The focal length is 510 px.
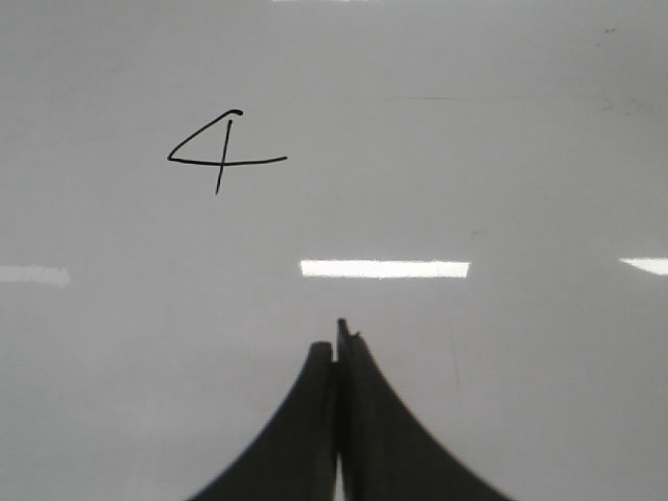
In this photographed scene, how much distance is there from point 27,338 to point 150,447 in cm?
11.7

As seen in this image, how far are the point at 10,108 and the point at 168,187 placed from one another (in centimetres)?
13.6

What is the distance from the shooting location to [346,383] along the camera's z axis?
0.100 meters

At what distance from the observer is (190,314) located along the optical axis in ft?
1.172

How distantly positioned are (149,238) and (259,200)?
8.3 cm

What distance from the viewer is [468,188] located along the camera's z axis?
0.359 metres

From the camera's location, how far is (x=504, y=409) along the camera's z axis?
33.6cm

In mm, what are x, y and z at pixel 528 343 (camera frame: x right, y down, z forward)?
(127, 70, 341)

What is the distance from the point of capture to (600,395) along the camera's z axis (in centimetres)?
33.4

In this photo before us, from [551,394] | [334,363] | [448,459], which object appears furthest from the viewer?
[551,394]

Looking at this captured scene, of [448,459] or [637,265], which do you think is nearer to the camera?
[448,459]

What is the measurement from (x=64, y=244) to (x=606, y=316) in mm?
379

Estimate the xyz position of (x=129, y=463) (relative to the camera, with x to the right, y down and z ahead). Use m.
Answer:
(-0.139, 0.151, 0.346)

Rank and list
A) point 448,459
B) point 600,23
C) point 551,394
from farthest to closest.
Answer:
point 600,23 → point 551,394 → point 448,459

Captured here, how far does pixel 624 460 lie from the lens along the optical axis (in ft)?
1.073

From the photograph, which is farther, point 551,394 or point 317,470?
point 551,394

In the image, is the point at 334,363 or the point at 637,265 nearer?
the point at 334,363

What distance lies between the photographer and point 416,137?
1.201 feet

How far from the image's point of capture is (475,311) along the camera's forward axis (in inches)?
13.64

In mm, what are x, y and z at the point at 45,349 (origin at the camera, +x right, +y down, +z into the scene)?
(-204, 77, 360)

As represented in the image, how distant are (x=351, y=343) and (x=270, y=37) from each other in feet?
1.079

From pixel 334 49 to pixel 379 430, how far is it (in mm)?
344

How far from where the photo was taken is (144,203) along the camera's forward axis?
370 millimetres
